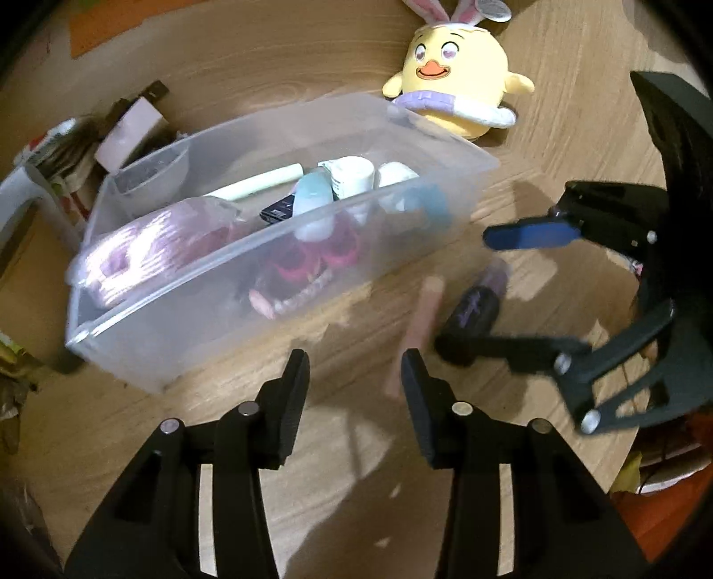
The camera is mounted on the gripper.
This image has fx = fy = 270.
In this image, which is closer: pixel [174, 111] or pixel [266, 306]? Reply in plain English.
It's pixel [266, 306].
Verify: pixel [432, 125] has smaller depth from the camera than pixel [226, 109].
Yes.
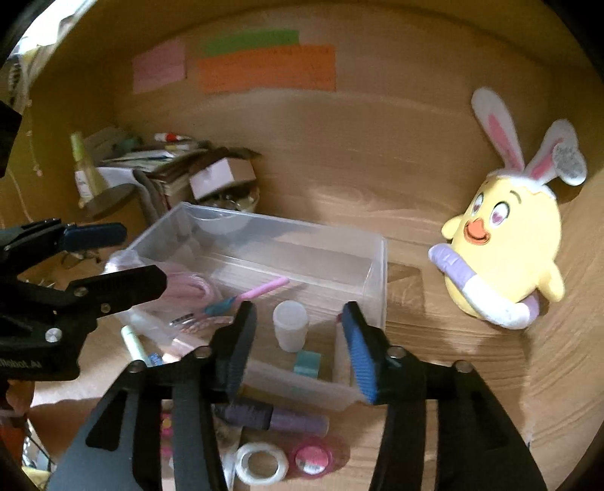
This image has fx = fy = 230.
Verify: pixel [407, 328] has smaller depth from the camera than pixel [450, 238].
Yes.
